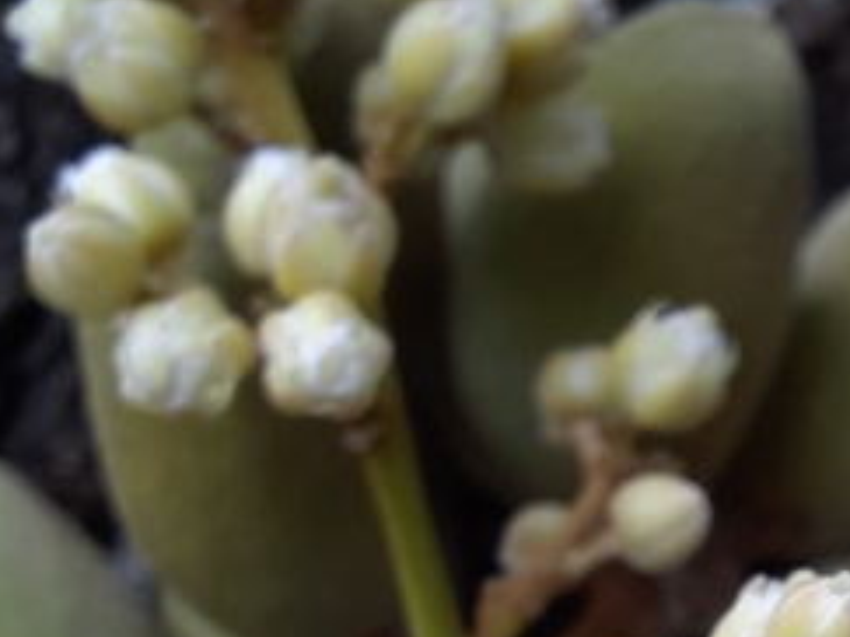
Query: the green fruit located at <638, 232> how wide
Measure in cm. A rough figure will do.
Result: 2 centimetres or so.
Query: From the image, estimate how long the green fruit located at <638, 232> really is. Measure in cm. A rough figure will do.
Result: close to 3 centimetres
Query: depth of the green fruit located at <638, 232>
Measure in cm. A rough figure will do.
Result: It's 14 centimetres away.
